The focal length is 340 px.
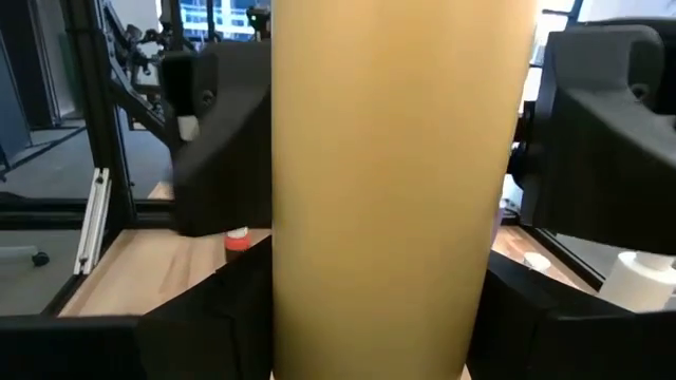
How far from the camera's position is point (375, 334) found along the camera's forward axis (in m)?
0.067

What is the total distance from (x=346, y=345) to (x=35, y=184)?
3044mm

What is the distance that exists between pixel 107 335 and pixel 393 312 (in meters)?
0.047

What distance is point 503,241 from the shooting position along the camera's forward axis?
619mm

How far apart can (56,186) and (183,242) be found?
2427 mm

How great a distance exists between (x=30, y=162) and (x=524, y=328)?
351.0cm

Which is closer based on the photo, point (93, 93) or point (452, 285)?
point (452, 285)

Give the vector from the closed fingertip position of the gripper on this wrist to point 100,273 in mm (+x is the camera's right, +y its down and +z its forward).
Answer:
(-326, 100, 348)

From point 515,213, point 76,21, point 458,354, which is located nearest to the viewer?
point 458,354

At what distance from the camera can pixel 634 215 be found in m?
0.059

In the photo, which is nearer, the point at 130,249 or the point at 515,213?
the point at 130,249

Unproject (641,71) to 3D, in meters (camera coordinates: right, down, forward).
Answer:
(0.082, -0.031, 0.091)

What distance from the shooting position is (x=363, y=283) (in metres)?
0.064

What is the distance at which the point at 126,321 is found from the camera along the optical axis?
0.035m

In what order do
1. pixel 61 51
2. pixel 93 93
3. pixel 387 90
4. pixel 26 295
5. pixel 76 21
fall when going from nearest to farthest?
pixel 387 90 → pixel 76 21 → pixel 93 93 → pixel 26 295 → pixel 61 51

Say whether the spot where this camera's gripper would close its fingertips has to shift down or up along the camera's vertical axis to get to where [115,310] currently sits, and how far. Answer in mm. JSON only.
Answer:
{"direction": "down", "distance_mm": 129}

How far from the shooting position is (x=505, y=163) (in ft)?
0.217

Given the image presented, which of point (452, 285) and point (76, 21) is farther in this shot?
point (76, 21)

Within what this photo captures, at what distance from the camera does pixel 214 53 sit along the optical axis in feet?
0.358

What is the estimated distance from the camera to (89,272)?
456 millimetres

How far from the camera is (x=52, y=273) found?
5.186 ft

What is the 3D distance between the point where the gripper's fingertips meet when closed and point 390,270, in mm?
47

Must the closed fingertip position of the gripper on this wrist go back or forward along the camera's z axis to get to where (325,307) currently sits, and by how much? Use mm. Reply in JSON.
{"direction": "back", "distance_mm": 42}

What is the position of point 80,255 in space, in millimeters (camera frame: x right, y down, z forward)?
(-348, 95, 464)

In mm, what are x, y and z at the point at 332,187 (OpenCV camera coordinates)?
(-1, 0, 61)

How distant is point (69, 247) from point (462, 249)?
2.235 meters

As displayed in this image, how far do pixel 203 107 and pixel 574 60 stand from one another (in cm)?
11.0
